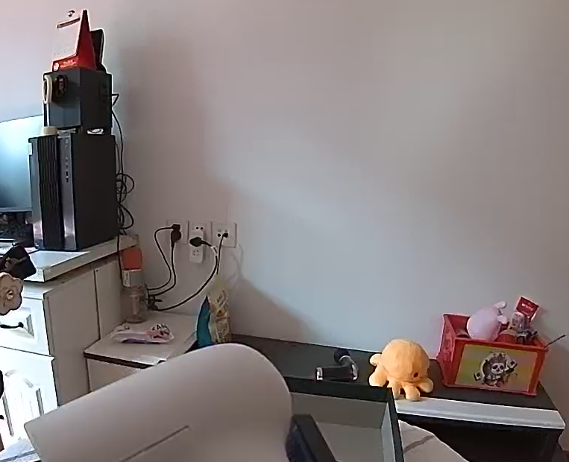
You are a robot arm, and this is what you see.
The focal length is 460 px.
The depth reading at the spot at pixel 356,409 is 0.50 m.
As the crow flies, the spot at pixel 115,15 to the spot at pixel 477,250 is 1.52 m.
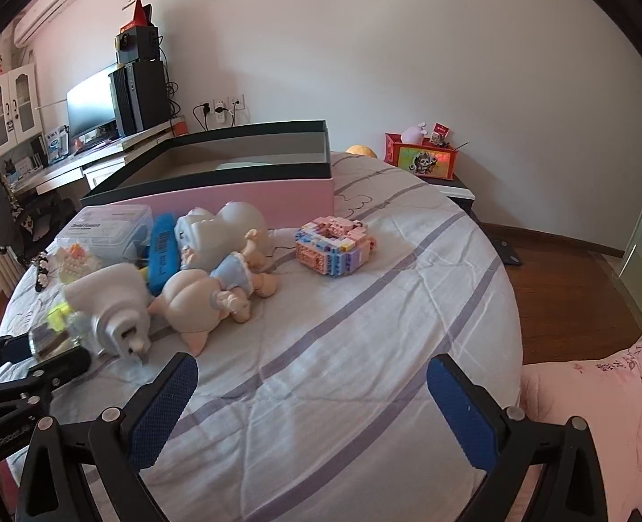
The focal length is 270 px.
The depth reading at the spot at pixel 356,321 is 0.16 m.
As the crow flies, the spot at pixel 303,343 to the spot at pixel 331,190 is 0.13 m.
